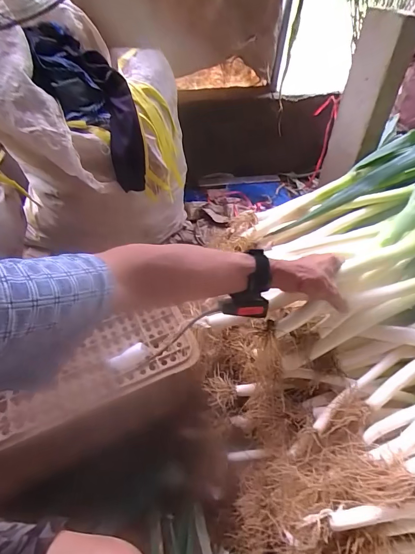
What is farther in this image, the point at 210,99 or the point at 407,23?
the point at 210,99

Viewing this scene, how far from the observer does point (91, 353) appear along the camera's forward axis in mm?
667

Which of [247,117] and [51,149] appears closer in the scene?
[51,149]

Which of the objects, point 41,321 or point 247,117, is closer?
point 41,321

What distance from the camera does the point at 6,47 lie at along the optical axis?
660 mm

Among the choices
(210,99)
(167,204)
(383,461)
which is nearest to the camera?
(383,461)

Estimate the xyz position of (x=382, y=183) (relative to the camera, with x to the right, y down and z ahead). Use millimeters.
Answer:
(384, -206, 756)

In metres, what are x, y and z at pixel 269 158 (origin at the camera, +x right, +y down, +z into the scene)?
(0.276, -0.526, 1.527)

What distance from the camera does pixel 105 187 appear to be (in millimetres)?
802

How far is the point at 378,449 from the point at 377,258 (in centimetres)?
28.6

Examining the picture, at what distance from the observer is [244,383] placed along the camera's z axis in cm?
63.4

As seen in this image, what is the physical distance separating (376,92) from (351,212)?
0.35 m

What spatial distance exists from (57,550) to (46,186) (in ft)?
2.62

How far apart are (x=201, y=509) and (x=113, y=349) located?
15.82 inches

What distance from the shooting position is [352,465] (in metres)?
0.49

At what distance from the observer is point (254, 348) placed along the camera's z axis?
63.4 cm

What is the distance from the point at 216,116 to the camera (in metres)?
1.38

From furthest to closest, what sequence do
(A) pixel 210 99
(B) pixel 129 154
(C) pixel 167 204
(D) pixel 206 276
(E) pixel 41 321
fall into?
(A) pixel 210 99
(C) pixel 167 204
(B) pixel 129 154
(D) pixel 206 276
(E) pixel 41 321

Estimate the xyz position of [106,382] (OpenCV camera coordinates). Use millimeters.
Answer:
(-185, 194, 631)

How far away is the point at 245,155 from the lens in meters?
1.54

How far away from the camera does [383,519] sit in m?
0.43

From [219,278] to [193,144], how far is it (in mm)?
1271

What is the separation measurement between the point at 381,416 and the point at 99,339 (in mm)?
518
